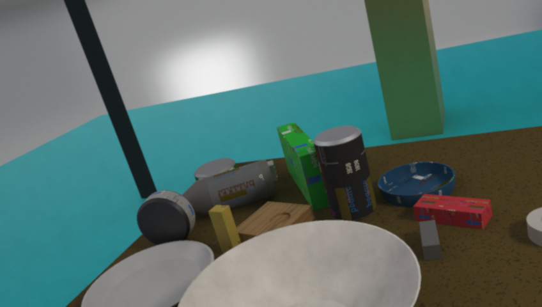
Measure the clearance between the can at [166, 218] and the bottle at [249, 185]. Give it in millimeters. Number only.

29

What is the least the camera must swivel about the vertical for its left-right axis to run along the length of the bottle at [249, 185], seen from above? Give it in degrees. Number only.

10

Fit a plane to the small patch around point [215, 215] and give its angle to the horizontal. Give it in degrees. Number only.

90

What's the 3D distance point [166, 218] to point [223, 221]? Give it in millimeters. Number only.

116

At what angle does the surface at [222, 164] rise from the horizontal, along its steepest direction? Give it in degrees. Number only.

0

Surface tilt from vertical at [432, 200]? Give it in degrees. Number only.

90

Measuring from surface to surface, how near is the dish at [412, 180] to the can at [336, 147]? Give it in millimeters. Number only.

12

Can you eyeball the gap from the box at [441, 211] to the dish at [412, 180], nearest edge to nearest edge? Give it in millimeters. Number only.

5

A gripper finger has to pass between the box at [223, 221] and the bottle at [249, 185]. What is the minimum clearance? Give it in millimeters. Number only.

103

